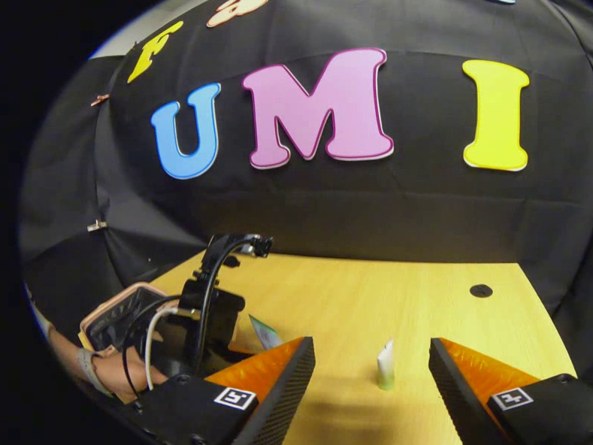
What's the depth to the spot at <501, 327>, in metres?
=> Roughly 0.268 m
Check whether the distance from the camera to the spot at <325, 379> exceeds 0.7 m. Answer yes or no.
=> No
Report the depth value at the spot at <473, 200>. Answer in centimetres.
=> Roughly 42.7 cm
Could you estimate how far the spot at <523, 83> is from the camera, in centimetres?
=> Roughly 26.1 cm
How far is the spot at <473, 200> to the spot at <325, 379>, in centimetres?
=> Roughly 51.1 cm
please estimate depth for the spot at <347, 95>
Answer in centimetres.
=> Roughly 45.6 cm
